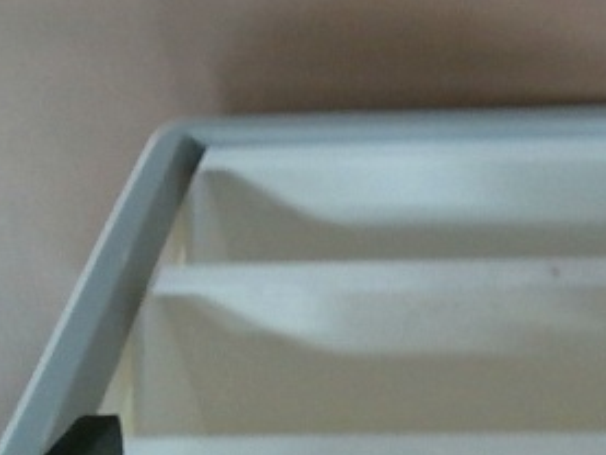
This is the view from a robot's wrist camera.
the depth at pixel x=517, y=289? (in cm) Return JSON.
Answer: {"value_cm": 25.9}
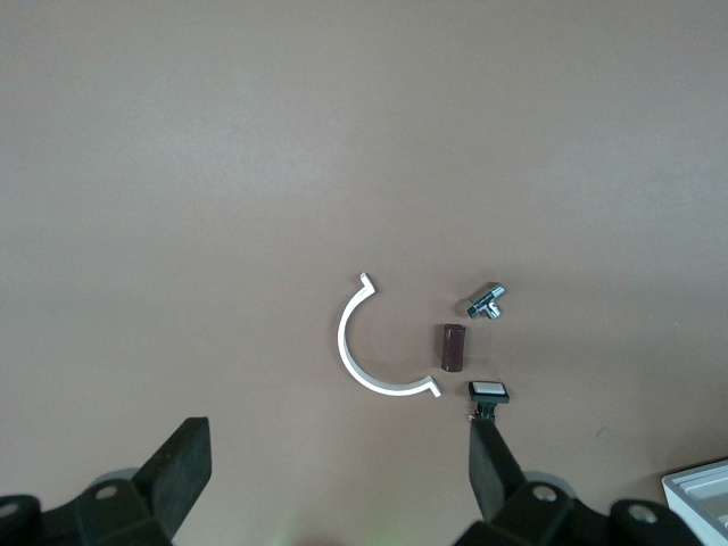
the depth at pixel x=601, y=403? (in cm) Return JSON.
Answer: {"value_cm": 62.4}
